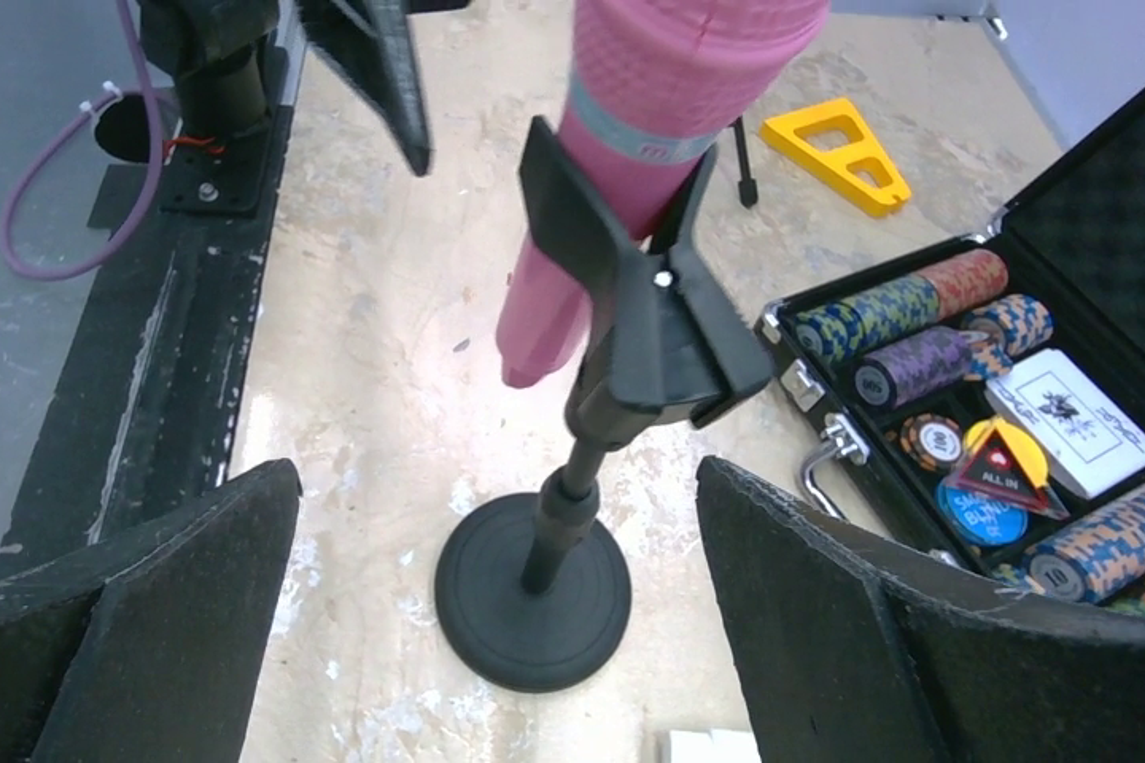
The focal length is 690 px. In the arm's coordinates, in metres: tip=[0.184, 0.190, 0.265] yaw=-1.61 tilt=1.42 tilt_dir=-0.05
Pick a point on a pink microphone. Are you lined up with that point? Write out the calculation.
Pink microphone: pixel (678, 59)
Spot straight below the gripper: (457, 720)
Offset right in the picture ≈ 0.026 m
Offset up in the picture ≈ 0.050 m
Picture right, in the arm's axes = (cos(yaw), sin(yaw)) = (cos(-1.61), sin(-1.61)) = (-0.039, -0.999)
Picture up, in the arm's axes = (-sin(yaw), cos(yaw)) = (0.999, -0.039)
Move = offset right × picture right + offset up × picture up = 0.026 × (-0.039, -0.999) + 0.050 × (0.999, -0.039) = (0.049, -0.028) m
Goal = tip + move = (0.184, 0.190) + (0.049, -0.028) = (0.233, 0.162) m
Length of the move = √(0.049² + (-0.028)²) = 0.056 m
Lined up (within 0.02 m)? 0.056 ≥ 0.02, so no
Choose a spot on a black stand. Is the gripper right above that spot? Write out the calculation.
Black stand: pixel (514, 587)
Spot straight below the gripper: (457, 720)
Offset right in the picture ≈ 0.029 m
Offset up in the picture ≈ 0.064 m
Picture right, in the arm's axes = (cos(yaw), sin(yaw)) = (cos(-1.61), sin(-1.61)) = (-0.039, -0.999)
Picture up, in the arm's axes = (-sin(yaw), cos(yaw)) = (0.999, -0.039)
Move = offset right × picture right + offset up × picture up = 0.029 × (-0.039, -0.999) + 0.064 × (0.999, -0.039) = (0.063, -0.031) m
Goal = tip + move = (0.184, 0.190) + (0.063, -0.031) = (0.247, 0.159) m
Length of the move = √(0.063² + (-0.031)²) = 0.070 m
Lined up (within 0.02 m)? 0.070 ≥ 0.02, so no
